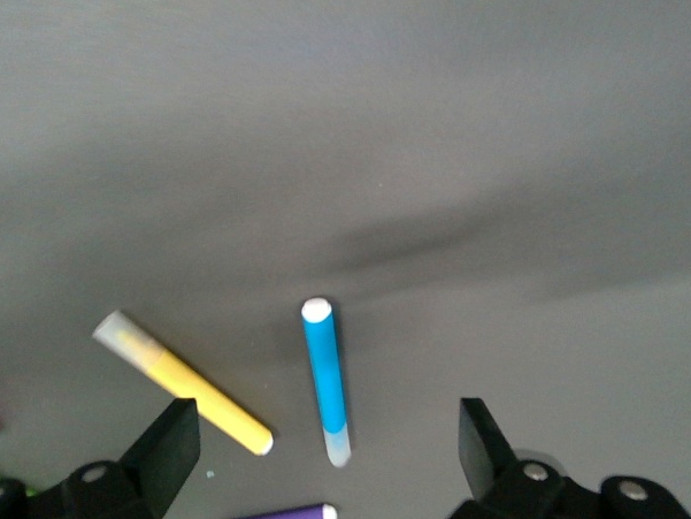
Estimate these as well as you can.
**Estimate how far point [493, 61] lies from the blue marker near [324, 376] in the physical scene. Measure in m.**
around 0.173 meters

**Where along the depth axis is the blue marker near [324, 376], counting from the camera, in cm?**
around 24.4 centimeters

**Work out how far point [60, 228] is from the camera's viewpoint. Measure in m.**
around 0.210 meters

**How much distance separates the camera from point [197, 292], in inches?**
around 9.0 inches

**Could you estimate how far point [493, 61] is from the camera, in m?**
around 0.163 meters

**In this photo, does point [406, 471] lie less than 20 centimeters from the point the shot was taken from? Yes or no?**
no

